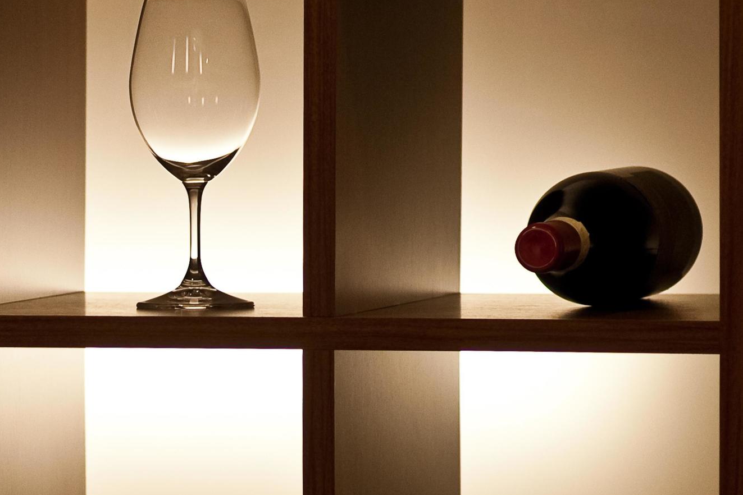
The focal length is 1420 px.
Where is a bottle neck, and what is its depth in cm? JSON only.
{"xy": [552, 246], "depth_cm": 78.2}
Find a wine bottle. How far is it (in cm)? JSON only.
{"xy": [611, 237], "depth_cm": 82.6}
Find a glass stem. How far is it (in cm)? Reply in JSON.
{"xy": [195, 235], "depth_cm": 85.8}
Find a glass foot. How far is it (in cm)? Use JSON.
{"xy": [195, 300], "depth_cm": 83.4}
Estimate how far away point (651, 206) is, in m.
0.835
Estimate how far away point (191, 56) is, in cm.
82.9
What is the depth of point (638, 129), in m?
1.003
